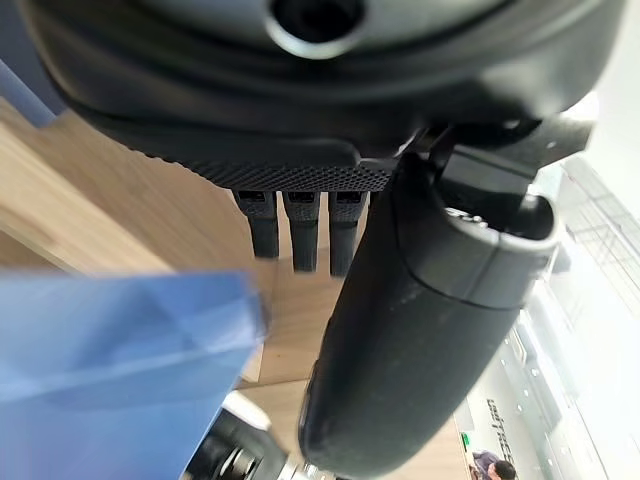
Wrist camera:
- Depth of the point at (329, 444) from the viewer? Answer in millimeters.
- 95 mm
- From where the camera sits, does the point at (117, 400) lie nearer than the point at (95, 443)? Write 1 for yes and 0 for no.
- 1
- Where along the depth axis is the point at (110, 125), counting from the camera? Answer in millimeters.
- 53 mm
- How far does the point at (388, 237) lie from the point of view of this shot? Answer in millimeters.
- 61 mm
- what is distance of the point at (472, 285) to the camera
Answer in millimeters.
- 57 mm
